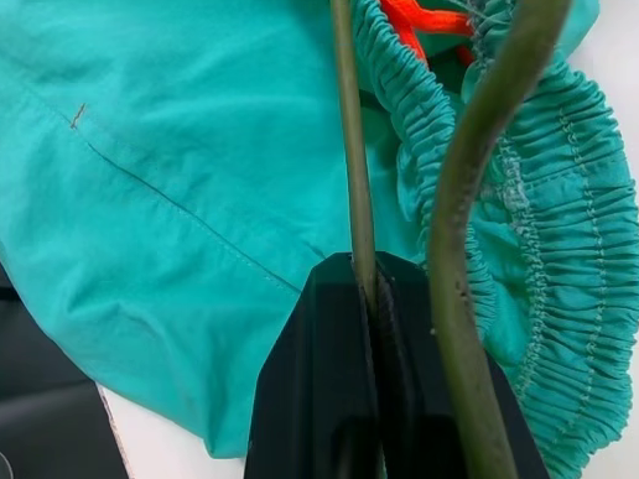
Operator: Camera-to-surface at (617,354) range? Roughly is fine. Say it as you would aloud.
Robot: four inches
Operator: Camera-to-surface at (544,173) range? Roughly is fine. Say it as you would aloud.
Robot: four inches
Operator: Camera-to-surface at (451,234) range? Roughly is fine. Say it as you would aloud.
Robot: two inches
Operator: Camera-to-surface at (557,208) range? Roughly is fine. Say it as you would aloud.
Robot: four inches
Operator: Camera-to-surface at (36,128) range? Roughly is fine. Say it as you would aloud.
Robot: six inches
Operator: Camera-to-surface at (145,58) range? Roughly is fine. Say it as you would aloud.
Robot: seven inches
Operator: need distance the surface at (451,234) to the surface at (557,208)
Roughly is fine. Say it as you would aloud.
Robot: three inches
